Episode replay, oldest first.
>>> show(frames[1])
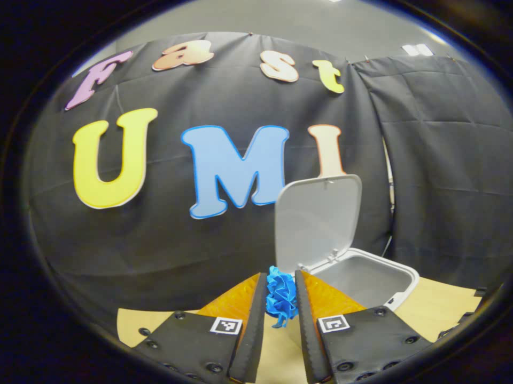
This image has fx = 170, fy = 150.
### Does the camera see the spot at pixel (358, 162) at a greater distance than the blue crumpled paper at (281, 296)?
yes

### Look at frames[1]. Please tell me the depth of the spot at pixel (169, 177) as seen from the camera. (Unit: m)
0.479 metres

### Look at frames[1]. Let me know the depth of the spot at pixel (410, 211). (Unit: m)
0.563 metres

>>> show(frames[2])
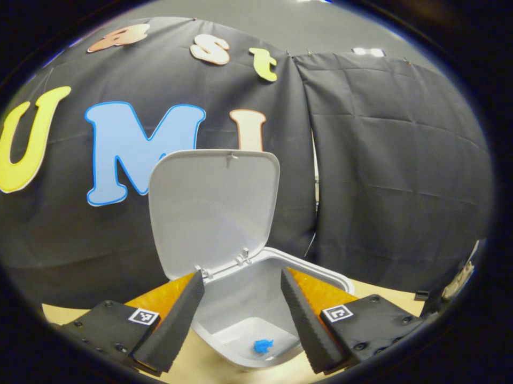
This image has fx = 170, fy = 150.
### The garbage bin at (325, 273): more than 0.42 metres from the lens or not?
no

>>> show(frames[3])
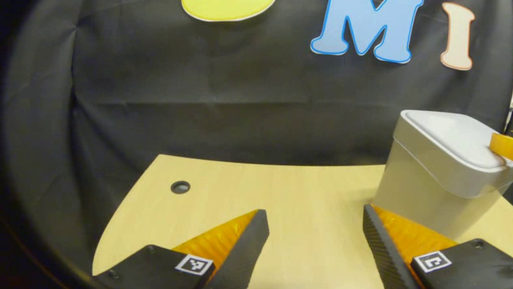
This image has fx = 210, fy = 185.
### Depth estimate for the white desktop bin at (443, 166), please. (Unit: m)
0.192 metres

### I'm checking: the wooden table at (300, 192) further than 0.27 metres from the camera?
yes

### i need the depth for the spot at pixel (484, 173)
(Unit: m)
0.135 metres

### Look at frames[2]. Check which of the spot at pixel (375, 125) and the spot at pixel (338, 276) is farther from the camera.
the spot at pixel (375, 125)

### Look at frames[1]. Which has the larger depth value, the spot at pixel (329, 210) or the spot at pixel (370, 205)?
the spot at pixel (370, 205)

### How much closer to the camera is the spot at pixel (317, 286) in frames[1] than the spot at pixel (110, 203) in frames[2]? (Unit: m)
0.234 metres

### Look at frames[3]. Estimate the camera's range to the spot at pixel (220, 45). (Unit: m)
0.545 metres

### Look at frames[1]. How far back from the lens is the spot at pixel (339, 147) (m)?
0.741 metres

